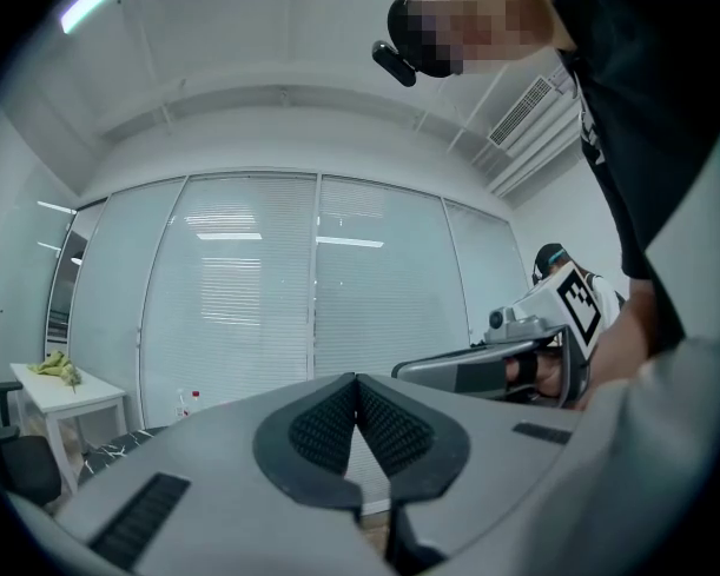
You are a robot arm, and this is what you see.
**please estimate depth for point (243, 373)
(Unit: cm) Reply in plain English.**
79.0 centimetres from the camera.

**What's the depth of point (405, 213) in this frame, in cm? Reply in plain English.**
About 132.0 centimetres.

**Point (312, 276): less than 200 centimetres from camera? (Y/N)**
Y

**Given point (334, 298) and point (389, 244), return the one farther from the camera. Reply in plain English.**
Point (389, 244), I'd say.

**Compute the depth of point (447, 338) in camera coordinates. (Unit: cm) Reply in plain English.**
112.2 centimetres.

